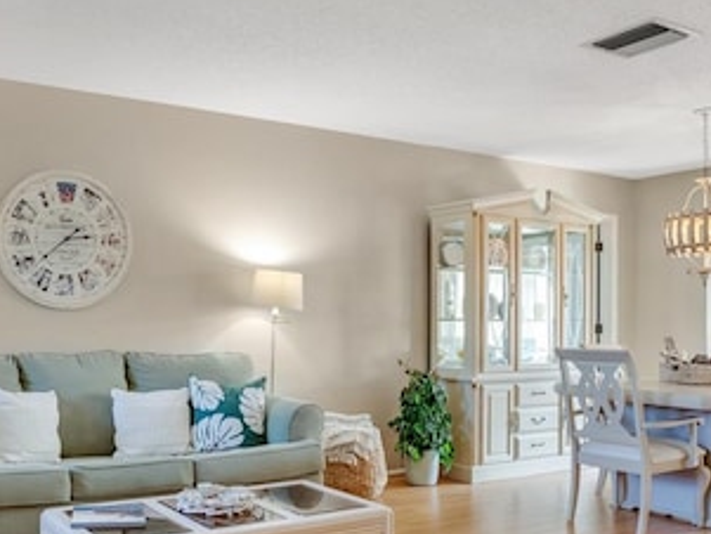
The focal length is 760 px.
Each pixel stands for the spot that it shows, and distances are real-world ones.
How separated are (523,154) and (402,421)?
2404 millimetres

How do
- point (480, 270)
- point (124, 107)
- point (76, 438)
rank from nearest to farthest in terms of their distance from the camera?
point (76, 438), point (124, 107), point (480, 270)

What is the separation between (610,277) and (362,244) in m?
2.16

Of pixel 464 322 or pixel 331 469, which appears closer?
pixel 331 469

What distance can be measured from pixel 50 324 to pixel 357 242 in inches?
89.4

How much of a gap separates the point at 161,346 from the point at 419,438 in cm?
182

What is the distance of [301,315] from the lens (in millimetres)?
5138

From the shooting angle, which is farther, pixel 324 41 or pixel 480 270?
pixel 480 270

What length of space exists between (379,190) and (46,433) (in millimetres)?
3052

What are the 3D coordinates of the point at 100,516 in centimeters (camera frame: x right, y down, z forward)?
(-91, 89, 257)

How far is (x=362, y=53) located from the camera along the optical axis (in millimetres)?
3816

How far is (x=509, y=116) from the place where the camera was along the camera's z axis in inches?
201

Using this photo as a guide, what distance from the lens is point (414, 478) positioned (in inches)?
203

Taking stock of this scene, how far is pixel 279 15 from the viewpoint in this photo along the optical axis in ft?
10.8

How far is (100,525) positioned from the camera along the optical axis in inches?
97.2

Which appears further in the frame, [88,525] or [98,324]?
[98,324]

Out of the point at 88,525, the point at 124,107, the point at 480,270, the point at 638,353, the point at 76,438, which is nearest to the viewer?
the point at 88,525

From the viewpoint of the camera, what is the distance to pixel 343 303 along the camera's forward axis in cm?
536

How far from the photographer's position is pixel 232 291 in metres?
4.78

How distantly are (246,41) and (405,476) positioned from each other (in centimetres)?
318

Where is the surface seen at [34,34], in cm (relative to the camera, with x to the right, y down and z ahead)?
(-146, -105, 334)

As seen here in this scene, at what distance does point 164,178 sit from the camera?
453 centimetres

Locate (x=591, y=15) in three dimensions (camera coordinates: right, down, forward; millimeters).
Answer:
(950, -1036, 3496)
